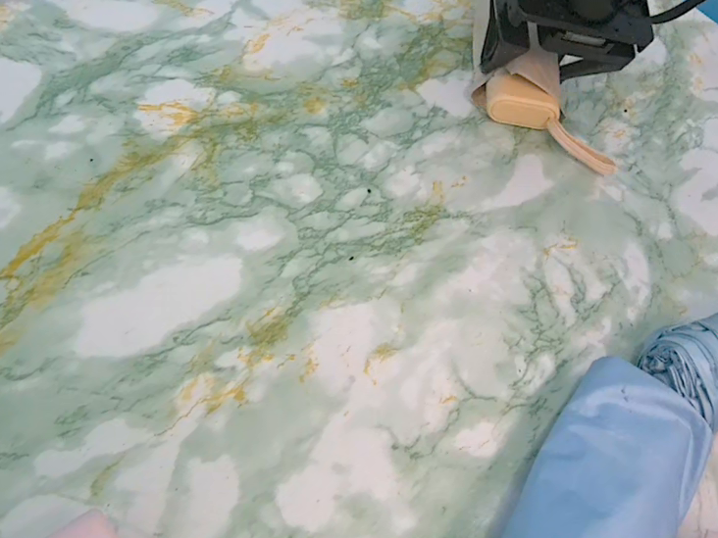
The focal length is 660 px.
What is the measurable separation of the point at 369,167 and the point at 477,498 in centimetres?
20.5

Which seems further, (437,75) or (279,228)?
(437,75)

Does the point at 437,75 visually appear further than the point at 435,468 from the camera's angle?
Yes

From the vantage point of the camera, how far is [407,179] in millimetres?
429

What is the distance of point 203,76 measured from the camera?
0.455 metres

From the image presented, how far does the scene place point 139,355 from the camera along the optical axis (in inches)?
13.47

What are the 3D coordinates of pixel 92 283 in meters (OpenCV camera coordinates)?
(-0.132, 0.005, 0.360)

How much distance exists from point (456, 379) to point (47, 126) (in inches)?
10.90

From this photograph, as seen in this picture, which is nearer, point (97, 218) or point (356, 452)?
point (356, 452)

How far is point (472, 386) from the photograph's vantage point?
35.3cm

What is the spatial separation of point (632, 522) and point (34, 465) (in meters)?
0.257

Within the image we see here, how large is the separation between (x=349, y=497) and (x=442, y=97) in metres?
0.279

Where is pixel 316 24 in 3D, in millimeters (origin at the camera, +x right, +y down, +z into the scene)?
(-29, -178, 502)

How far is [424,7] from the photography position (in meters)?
0.536

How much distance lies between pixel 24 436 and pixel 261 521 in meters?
0.109

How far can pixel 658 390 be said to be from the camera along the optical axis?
1.060ft

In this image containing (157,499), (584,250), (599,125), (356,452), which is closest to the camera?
(157,499)

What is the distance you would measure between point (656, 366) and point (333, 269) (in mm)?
184

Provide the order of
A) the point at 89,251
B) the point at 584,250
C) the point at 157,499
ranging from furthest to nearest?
the point at 584,250 → the point at 89,251 → the point at 157,499

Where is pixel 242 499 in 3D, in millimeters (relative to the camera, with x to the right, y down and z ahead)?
(-48, 94, 311)

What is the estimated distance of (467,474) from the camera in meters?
0.328

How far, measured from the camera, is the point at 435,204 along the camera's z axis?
419 millimetres

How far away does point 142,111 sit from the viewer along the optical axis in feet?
1.407
